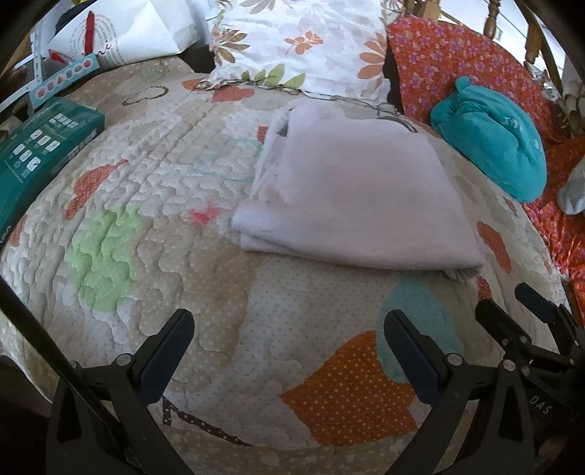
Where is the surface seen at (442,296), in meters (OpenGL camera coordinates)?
(0.135, -0.044, -0.161)

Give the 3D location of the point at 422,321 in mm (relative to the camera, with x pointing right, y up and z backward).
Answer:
(104, -59, -147)

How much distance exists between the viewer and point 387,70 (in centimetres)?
40.0

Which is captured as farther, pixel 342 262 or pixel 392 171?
pixel 392 171

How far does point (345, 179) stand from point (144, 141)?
0.813 ft

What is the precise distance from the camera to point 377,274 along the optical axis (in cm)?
16.7

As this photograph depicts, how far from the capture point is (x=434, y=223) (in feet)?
0.518

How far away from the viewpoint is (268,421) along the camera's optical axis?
0.103m

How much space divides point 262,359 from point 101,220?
7.14 inches

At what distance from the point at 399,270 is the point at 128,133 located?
1.290 ft

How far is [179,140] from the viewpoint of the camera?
25.1cm

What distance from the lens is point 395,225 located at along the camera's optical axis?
0.517ft

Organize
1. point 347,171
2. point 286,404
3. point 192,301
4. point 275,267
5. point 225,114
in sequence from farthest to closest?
1. point 225,114
2. point 347,171
3. point 275,267
4. point 192,301
5. point 286,404

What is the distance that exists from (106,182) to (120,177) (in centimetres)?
1.7

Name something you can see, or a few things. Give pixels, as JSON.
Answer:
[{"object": "green box", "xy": [40, 143]}]

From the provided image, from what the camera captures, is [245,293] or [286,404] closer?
[286,404]

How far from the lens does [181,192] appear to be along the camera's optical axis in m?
0.192

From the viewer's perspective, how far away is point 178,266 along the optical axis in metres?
0.145
